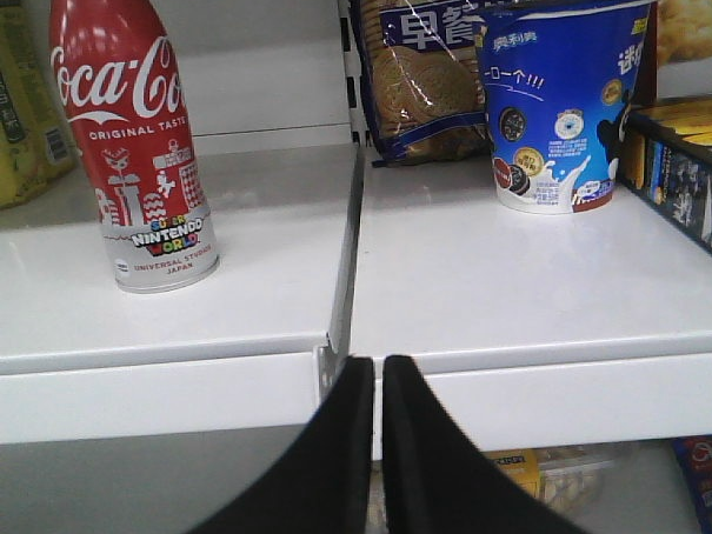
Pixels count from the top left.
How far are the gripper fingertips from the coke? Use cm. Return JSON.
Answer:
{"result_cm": 19.8}
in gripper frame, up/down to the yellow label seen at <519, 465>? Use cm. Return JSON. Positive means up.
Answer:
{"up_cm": -23.3}
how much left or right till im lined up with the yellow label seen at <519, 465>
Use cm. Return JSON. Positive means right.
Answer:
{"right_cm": 11.1}
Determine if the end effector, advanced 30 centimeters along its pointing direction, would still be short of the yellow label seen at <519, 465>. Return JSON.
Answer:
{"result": false}
